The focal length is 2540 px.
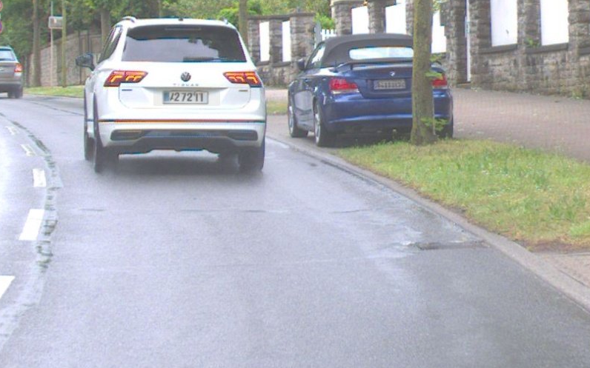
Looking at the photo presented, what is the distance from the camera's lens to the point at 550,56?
142 ft

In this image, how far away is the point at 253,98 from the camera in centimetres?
2608

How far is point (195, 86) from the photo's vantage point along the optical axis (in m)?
26.0

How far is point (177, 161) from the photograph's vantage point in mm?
27100

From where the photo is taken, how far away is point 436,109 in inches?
1145

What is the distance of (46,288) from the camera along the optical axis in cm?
1468

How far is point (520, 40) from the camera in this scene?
149 ft

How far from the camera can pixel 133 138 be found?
26.1 m

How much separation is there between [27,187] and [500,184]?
14.7ft

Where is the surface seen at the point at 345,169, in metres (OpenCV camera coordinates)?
(0.51, -0.15, 26.02)

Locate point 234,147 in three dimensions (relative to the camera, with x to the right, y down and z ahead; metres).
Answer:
(-0.62, -0.37, 26.03)

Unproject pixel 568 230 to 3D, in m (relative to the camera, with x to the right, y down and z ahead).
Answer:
(1.93, 0.33, 17.91)

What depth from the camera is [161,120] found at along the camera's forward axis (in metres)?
25.9
